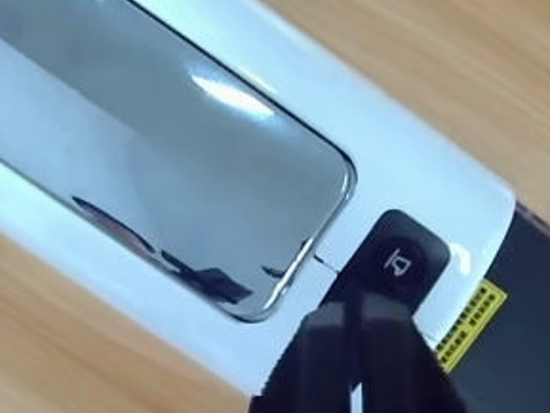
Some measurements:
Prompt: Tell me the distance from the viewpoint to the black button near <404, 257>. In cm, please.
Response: 13.8

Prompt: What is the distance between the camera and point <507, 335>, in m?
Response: 0.181

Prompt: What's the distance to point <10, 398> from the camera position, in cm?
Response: 37.3

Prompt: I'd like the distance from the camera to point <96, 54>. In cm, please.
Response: 15.2

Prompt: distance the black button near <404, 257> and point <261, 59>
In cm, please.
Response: 6.1

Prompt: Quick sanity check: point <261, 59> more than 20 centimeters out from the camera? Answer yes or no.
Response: no

